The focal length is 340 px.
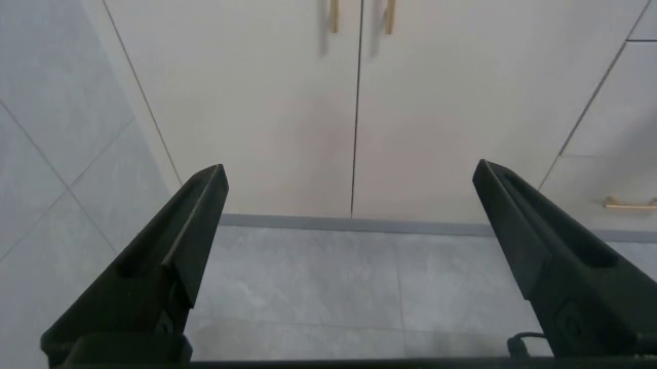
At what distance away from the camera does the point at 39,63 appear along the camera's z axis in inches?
18.78

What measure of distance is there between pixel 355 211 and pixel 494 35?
0.48 m

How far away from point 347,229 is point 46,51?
0.75 meters

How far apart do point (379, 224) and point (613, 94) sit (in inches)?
22.84

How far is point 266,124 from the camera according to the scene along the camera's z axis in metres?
0.68

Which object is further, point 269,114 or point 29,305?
point 269,114

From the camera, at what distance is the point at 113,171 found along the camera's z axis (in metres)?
0.64

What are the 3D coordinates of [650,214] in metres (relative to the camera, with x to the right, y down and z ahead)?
(0.777, 0.065, 0.796)

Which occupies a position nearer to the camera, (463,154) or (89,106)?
(89,106)

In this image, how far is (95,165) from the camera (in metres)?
0.59

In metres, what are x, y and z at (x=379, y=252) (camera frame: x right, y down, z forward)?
(0.146, 0.181, 0.936)

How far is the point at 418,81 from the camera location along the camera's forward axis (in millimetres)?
591

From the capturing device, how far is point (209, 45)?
57.2 cm

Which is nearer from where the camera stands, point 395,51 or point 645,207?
point 395,51

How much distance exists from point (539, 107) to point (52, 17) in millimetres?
807

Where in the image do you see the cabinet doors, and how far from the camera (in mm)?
[363,113], 646 mm

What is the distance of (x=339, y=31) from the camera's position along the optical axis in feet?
1.77

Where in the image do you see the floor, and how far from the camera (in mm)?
[307,287], 866 mm

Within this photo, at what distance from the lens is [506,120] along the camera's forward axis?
63.1cm
